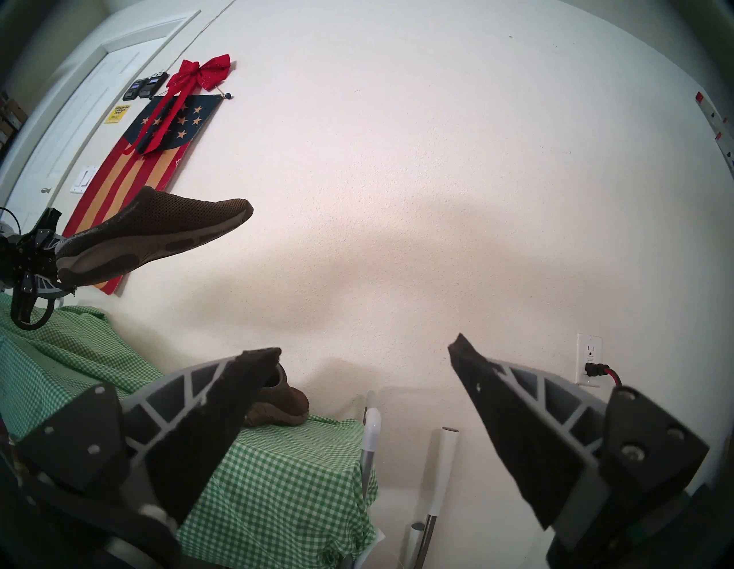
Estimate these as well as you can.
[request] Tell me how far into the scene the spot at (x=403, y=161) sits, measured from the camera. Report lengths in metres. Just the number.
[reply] 0.719
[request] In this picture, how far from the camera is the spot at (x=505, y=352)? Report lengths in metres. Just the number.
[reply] 0.560
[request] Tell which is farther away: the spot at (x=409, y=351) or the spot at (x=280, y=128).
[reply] spot at (x=280, y=128)
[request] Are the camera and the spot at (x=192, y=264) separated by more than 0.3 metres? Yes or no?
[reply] yes
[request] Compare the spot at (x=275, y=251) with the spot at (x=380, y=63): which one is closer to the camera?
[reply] spot at (x=275, y=251)
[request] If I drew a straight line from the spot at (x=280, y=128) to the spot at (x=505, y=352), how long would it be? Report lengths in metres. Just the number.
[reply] 0.828
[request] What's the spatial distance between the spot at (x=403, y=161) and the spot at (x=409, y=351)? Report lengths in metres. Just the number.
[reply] 0.481
